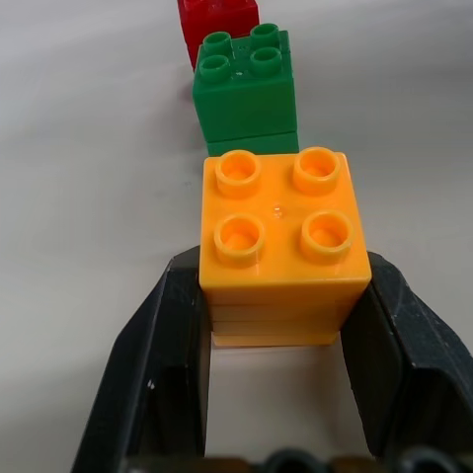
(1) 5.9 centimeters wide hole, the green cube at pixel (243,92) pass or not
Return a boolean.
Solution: true
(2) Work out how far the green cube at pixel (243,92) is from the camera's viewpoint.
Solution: 11 centimeters
